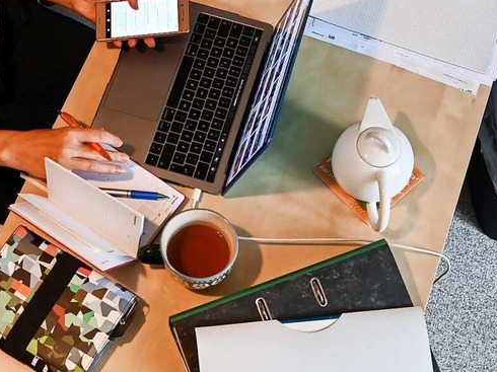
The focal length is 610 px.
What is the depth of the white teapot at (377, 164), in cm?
84.6
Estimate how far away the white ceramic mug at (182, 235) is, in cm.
82.6
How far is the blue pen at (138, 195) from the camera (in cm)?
88.8
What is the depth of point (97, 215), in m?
0.851
